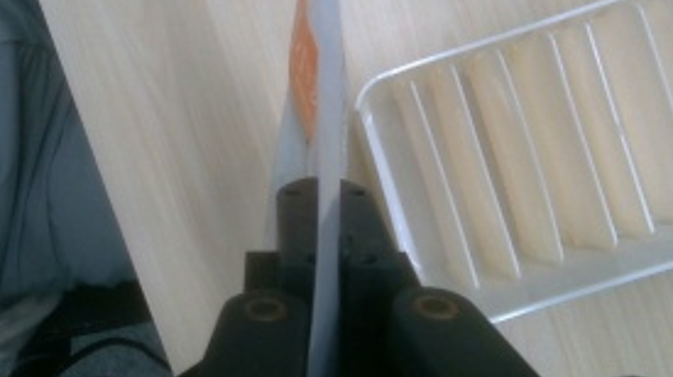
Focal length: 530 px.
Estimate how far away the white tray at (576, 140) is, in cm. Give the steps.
Physical size ≈ 14.5 cm
Opposite edges: (563, 15), (643, 275)
Size in pixels = √((643 − 563)² + (275 − 15)²) = 272 px
Depth = focal length × physical size ÷ size in pixels = 530 × 14.5 ÷ 272 = 28.3 cm
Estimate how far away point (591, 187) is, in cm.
29.4
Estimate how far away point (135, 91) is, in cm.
36.6
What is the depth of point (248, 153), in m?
0.36
